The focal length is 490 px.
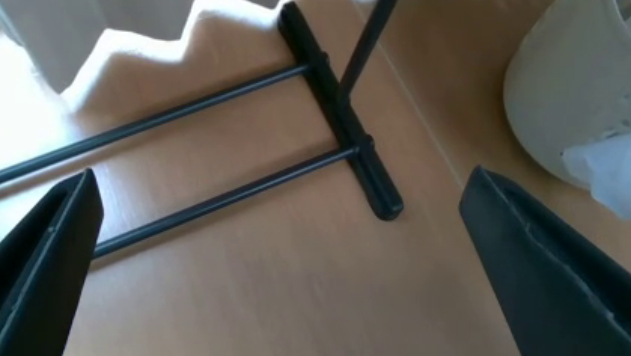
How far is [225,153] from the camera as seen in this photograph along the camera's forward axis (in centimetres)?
78.2

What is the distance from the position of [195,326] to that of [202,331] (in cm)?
1.3

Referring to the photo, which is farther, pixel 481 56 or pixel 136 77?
pixel 481 56

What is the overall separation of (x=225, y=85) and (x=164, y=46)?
0.127 metres

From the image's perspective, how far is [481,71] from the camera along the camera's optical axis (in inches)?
36.69

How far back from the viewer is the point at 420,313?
75.1cm

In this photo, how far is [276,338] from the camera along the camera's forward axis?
27.38 inches

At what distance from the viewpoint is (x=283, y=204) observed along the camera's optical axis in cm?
77.1

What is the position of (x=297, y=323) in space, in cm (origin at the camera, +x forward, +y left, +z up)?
(70.9, 2.9, -21.2)

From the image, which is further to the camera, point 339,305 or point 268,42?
point 268,42

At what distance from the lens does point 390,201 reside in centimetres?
77.6

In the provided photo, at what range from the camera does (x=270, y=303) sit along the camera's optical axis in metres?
0.712

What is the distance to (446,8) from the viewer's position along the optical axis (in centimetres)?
97.1

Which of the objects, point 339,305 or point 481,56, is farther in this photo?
point 481,56

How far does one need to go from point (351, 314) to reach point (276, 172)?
24.4 cm

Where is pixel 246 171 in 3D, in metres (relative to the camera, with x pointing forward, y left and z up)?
(0.778, 0.113, 0.010)

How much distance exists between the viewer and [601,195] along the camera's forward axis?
702mm

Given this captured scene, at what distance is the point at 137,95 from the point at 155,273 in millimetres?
299

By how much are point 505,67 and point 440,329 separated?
19.28 inches

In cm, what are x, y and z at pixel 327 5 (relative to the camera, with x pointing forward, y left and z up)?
(92.5, -1.7, 31.4)

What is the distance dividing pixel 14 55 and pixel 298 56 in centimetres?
47.9
